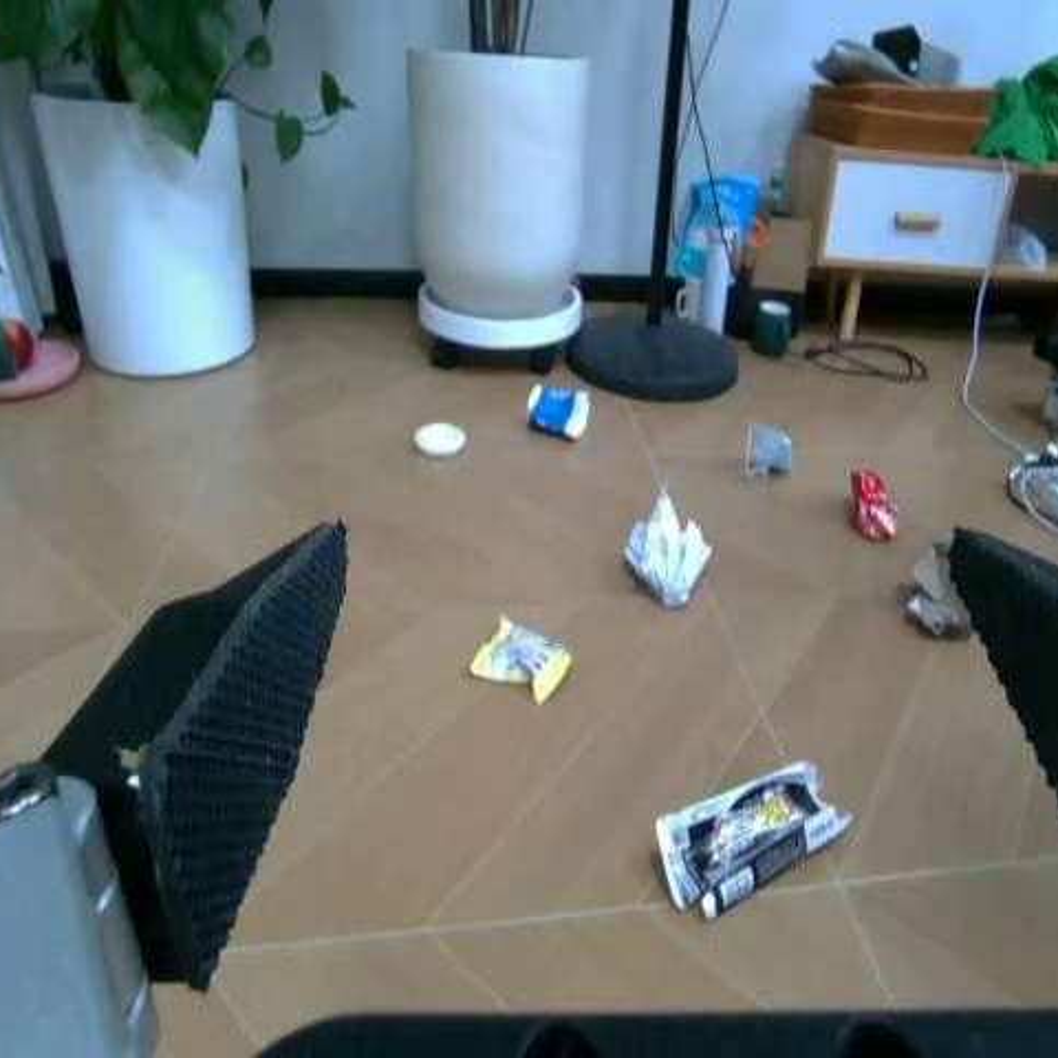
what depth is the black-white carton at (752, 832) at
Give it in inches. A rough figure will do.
28 in
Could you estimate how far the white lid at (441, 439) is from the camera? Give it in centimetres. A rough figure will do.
133 cm
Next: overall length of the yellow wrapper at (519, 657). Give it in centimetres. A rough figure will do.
11 cm
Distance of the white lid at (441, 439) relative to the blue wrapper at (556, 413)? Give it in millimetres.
230 mm
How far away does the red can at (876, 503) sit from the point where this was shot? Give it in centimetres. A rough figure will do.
119 cm
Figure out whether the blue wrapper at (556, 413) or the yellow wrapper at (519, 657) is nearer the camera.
the yellow wrapper
